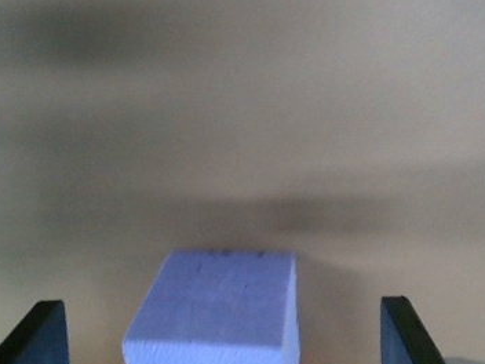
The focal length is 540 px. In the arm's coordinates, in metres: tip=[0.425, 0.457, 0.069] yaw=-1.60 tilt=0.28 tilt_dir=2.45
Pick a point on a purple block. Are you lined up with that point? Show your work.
Purple block: pixel (215, 337)
Where the gripper would land: (262, 195)
Offset right in the image ~ -0.008 m
Offset up in the image ~ -0.028 m
Image right, in the arm's axes = (cos(yaw), sin(yaw)) = (cos(-1.60), sin(-1.60)) = (-0.029, -1.000)
Image up, in the arm's axes = (-sin(yaw), cos(yaw)) = (1.000, -0.029)
Move = offset right * image right + offset up * image up = -0.008 * (-0.029, -1.000) + (-0.028) * (1.000, -0.029) = (-0.028, 0.009) m
Goal = tip + move = (0.425, 0.457) + (-0.028, 0.009) = (0.397, 0.466) m
Length of the move = sqrt((-0.028)**2 + 0.009**2) = 0.029 m
Lined up (within 0.02 m)? 0.029 >= 0.02, so no
